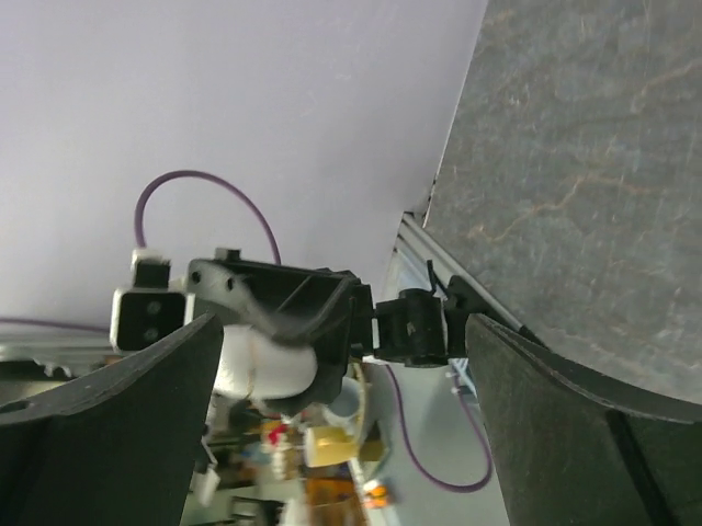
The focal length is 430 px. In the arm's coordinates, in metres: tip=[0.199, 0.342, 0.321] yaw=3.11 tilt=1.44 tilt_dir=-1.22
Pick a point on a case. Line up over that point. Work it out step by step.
Case: pixel (263, 367)
Spot straight below the gripper: right of the image
Error right in the image ≈ -0.032 m
Error up in the image ≈ -0.014 m
Image right, in the arm's axes = (cos(yaw), sin(yaw)) = (cos(3.11), sin(3.11)) = (-1.000, 0.032)
Image up, in the arm's axes = (-sin(yaw), cos(yaw)) = (-0.032, -1.000)
Move = error right * image right + error up * image up = -0.032 * (-1.000, 0.032) + (-0.014) * (-0.032, -1.000) = (0.032, 0.013) m
Target = tip + move = (0.199, 0.342) + (0.032, 0.013) = (0.231, 0.355) m
Length of the move = sqrt(0.032^2 + 0.013^2) = 0.035 m
Lined up before moving (within 0.02 m)? 0.035 >= 0.02, so no
